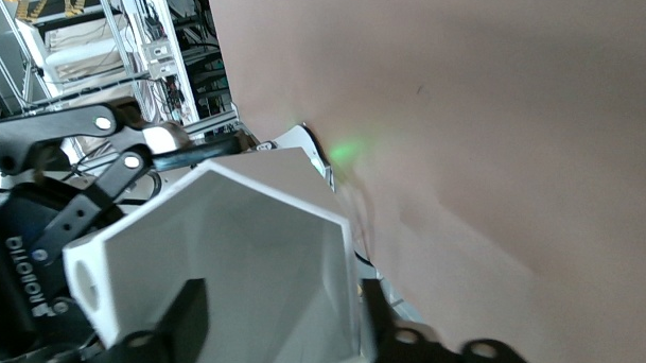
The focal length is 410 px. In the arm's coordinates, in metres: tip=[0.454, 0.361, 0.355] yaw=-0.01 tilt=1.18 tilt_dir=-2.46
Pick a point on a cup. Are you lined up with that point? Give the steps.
Cup: pixel (255, 262)
Spot straight below the gripper: (331, 271)
Offset right in the image ~ -0.024 m
Offset up in the image ~ -0.009 m (as if seen from straight overhead; perspective puts the point's pixel above the landing spot)
Image right, in the arm's axes = (cos(yaw), sin(yaw)) = (cos(-0.01), sin(-0.01)) = (1.000, -0.010)
Image up, in the arm's axes = (-sin(yaw), cos(yaw)) = (0.010, 1.000)
Move = offset right * image right + offset up * image up = -0.024 * (1.000, -0.010) + (-0.009) * (0.010, 1.000) = (-0.024, -0.009) m
Target = tip + move = (0.454, 0.361) + (-0.024, -0.009) = (0.430, 0.352) m
Distance to move = sqrt((-0.024)**2 + (-0.009)**2) = 0.026 m
Lined up (within 0.02 m)? 0.026 >= 0.02, so no
